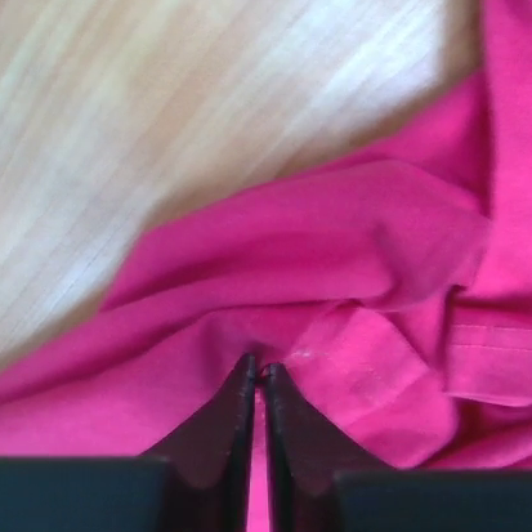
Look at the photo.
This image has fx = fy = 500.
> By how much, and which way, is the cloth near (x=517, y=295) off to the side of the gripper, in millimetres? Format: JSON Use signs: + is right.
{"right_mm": 81}
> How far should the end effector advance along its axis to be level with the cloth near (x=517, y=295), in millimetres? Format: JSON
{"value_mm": 24}
